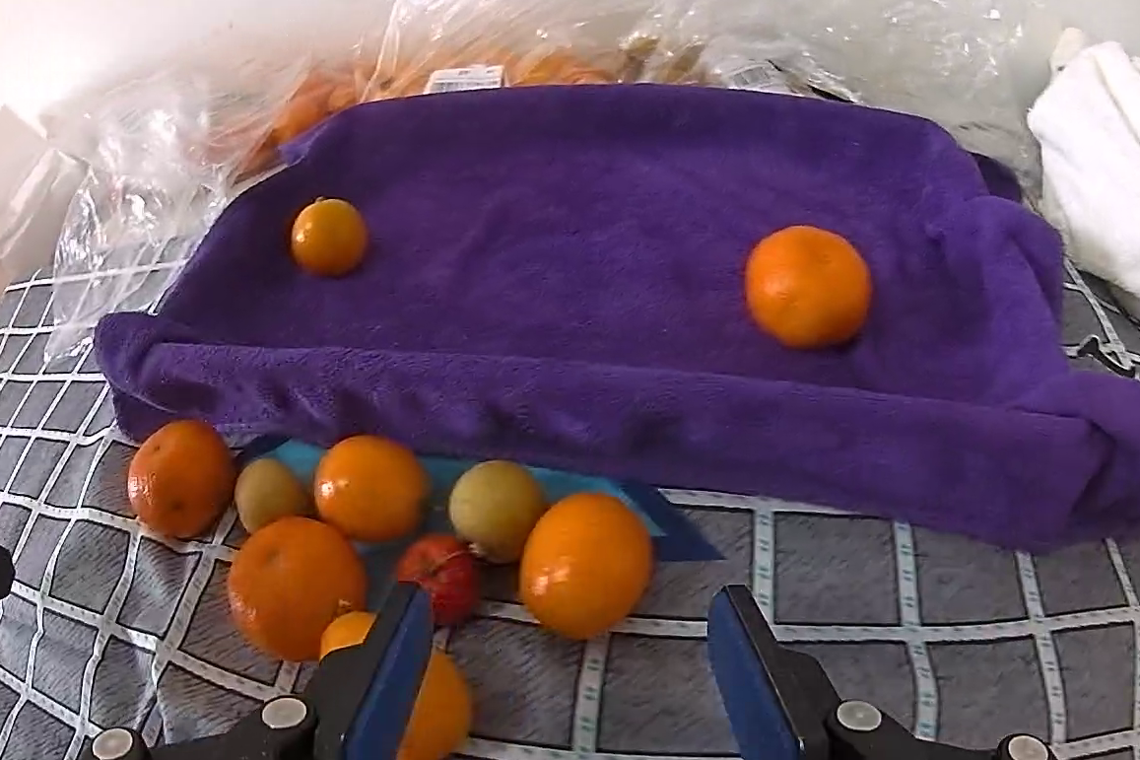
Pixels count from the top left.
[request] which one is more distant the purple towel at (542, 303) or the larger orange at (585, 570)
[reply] The purple towel is farther.
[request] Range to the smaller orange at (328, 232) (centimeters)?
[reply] 23.0 centimeters or so.
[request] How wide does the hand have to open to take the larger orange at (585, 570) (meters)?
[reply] Somewhere near 0.031 meters.
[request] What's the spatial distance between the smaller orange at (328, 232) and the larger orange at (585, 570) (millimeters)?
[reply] Straight line: 181 millimeters.
